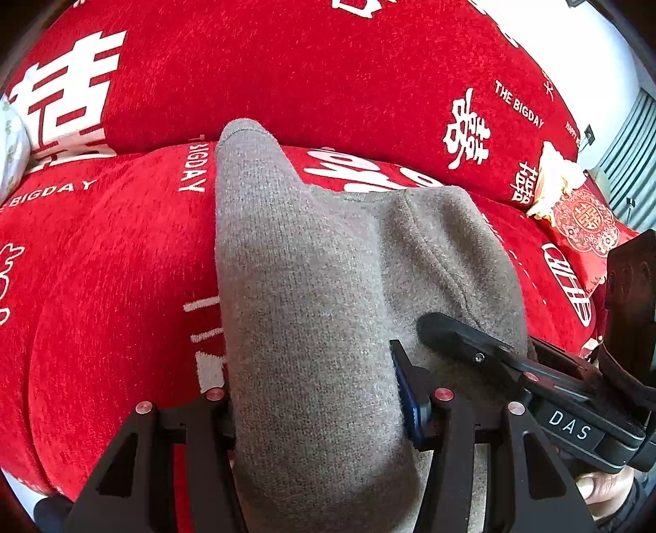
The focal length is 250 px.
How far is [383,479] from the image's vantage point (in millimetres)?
65

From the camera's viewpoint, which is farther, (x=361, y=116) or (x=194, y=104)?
(x=361, y=116)

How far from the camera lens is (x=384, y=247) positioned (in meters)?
0.16

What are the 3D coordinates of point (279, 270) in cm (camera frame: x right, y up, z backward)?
(-2.0, 0.4, -9.6)

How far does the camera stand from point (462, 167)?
1.670 feet

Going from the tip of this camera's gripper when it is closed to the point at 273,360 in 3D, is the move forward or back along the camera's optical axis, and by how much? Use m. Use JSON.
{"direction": "back", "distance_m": 0.050}

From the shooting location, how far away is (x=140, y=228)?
0.644 ft

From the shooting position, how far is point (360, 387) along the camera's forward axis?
3.23 inches

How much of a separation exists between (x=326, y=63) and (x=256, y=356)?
43.1 centimetres

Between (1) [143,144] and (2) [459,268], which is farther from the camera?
(1) [143,144]

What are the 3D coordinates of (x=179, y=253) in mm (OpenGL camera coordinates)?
(-129, 23, -189)

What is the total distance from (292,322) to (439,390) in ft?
0.20

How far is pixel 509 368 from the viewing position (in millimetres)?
86

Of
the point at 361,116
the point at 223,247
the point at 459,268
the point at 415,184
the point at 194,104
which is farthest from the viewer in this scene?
the point at 415,184

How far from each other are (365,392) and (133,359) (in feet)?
0.51

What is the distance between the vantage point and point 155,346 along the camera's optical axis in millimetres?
139

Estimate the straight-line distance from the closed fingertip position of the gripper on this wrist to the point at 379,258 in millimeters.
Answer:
61

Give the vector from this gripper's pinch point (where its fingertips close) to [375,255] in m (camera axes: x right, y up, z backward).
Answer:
(0.028, 0.050, -0.021)

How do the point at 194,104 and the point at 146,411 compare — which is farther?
the point at 194,104

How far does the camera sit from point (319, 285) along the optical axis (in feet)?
0.32

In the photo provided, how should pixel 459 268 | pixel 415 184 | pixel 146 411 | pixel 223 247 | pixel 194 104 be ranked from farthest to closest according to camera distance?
pixel 415 184 > pixel 194 104 > pixel 459 268 > pixel 223 247 > pixel 146 411

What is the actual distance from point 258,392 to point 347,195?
0.510 feet

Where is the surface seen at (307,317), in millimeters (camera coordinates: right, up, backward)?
(-8, -13, -90)

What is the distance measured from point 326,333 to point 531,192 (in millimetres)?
932

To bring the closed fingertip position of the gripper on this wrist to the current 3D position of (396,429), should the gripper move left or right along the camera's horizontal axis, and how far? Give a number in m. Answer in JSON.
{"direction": "right", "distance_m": 0.024}

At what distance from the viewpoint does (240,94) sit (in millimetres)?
299
